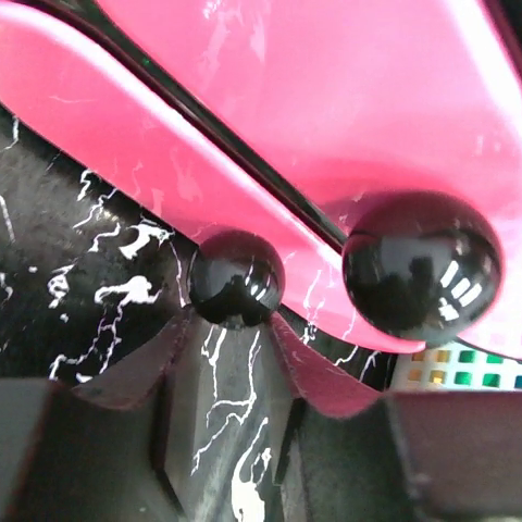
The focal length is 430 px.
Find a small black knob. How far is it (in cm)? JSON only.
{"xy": [236, 269], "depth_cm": 11.7}
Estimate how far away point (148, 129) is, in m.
0.095
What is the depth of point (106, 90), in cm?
8.8
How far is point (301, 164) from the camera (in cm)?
8.8
